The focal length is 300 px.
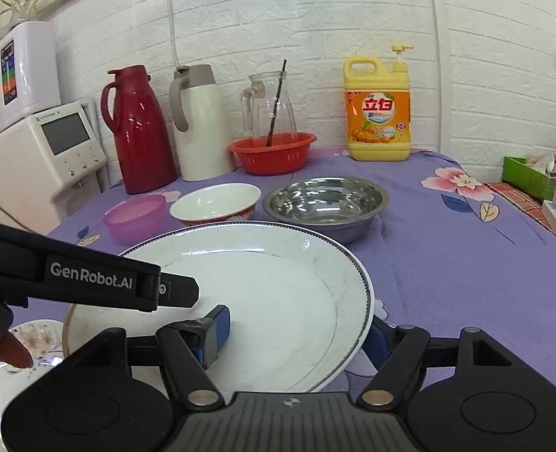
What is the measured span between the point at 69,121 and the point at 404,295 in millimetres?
867

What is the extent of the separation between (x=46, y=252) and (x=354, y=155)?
619 mm

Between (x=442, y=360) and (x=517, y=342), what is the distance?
0.511 feet

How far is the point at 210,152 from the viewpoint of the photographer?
60.4 centimetres

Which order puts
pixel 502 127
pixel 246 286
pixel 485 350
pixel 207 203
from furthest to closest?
pixel 502 127 > pixel 207 203 > pixel 246 286 > pixel 485 350

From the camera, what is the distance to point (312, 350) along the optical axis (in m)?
0.127

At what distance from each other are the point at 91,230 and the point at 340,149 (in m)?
0.570

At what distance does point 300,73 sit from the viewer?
0.644 m

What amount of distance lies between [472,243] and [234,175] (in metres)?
0.471

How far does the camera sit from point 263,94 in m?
0.548

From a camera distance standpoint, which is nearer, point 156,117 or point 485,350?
point 485,350

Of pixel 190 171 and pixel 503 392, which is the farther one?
pixel 190 171

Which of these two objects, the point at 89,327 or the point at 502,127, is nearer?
the point at 89,327

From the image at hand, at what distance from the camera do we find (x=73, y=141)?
0.639 meters

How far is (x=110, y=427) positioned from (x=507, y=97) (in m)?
0.936

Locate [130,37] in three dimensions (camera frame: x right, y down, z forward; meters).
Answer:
(-0.408, -0.517, 0.614)

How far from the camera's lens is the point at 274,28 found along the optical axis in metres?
0.597

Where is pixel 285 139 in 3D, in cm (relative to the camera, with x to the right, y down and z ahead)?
(1.5, -17.7, 59.2)

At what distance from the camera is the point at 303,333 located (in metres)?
0.138

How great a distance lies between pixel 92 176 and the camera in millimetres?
751

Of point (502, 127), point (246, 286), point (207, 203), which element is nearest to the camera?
point (246, 286)

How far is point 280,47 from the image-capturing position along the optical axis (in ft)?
2.028

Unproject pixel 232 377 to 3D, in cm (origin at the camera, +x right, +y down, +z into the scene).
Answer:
(-2.2, 7.0, 12.4)
